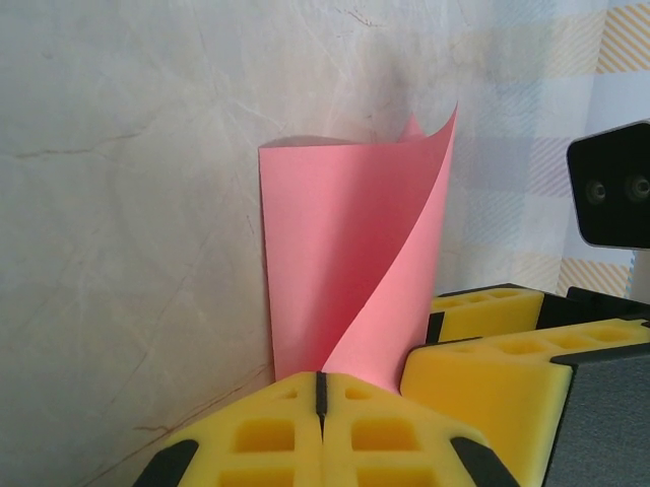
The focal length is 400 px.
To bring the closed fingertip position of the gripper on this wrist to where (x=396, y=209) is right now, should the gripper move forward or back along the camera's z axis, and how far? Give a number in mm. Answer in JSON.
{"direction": "forward", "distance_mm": 20}

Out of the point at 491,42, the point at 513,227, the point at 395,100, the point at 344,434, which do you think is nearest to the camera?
the point at 344,434

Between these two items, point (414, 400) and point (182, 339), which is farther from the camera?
point (414, 400)

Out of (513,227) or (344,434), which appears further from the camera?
(513,227)

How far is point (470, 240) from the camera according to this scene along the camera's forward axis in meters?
0.20

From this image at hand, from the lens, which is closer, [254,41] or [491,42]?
[254,41]

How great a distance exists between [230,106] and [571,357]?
9.4 centimetres

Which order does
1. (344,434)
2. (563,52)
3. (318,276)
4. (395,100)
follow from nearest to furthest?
(344,434)
(318,276)
(395,100)
(563,52)

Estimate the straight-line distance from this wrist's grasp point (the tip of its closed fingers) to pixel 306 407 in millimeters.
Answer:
20

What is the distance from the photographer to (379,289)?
0.10m

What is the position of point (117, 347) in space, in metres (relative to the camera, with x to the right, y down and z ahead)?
(-0.033, 0.017, 0.065)

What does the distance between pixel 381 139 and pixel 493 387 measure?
0.07 meters

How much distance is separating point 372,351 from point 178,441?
5.8 centimetres

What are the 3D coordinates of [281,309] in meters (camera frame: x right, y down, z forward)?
(-0.009, 0.016, 0.095)

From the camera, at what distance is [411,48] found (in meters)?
0.13

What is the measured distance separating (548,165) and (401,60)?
0.29 metres

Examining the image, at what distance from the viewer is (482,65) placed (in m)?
0.18

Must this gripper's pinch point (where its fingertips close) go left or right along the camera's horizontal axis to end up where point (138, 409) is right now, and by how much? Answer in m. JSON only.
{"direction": "left", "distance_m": 0.033}

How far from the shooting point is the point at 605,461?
89mm

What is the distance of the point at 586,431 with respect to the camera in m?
0.09

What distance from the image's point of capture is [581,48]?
1.275 ft

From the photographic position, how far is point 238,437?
2.68 inches

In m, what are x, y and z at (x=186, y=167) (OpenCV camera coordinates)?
(-0.023, -0.014, 0.070)

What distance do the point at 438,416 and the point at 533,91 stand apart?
0.856 ft

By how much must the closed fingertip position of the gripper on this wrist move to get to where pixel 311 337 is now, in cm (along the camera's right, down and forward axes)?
(-0.3, -1.2, 0.9)

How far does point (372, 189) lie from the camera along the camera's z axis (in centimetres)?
11.2

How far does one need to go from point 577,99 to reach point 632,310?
1.224ft
